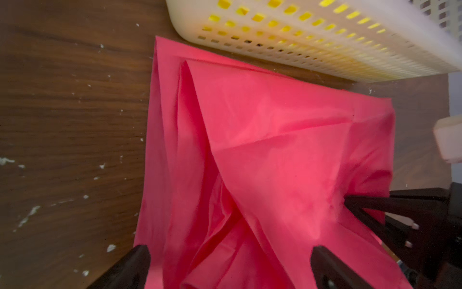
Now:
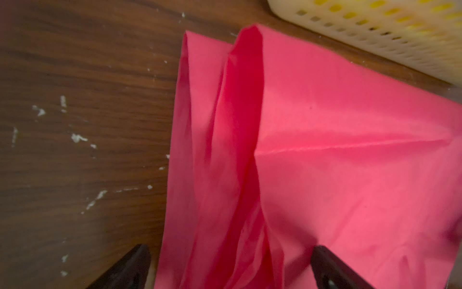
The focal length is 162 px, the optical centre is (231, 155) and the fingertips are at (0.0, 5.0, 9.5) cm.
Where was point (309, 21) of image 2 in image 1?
[212, 43]
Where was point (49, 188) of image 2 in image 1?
out of view
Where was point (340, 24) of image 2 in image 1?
[235, 43]
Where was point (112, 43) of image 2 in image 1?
[33, 75]
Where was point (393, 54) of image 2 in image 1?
[290, 61]
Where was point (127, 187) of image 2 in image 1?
[61, 199]
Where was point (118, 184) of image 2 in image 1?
[51, 198]
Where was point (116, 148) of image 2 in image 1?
[46, 165]
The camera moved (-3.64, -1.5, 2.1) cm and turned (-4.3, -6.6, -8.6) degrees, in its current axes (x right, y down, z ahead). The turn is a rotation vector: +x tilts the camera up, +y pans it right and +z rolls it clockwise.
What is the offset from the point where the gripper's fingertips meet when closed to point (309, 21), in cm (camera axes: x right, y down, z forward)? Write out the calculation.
Same point in image 1: (212, 43)
Lens distortion: small
Without the rotation = (212, 43) rotated by (4.3, 6.6, 8.6) degrees = (249, 24)
Parallax in x = 249 - 309 = -60 px
Pixels from centre = 249 - 231 = 18 px
Depth = (focal length * move right - pixels from centre * move ahead) / parallax = (162 * (-3.64) - 18 * 2.1) / (-60) = (-589.68 - 37.8) / (-60) = -627.48 / (-60) = 10.5 cm
Right of the camera ≈ 5.0 cm
Down from the camera ≈ -8.1 cm
From the fingertips = (right, down, depth) - fingertips = (5.0, -8.1, 10.5) - (0.0, 5.0, 9.5) = (5.0, -13.1, 1.0) cm
Between the fingers? no
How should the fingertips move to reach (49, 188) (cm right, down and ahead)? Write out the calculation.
Same point in image 1: out of view, so can't triangulate
Depth ≈ 8.3 cm
Right of the camera ≈ -9.4 cm
Down from the camera ≈ 1.5 cm
From the fingertips = (right, down, depth) - fingertips = (-9.4, 1.5, 8.3) - (0.0, 5.0, 9.5) = (-9.4, -3.5, -1.2) cm
Between the fingers? no
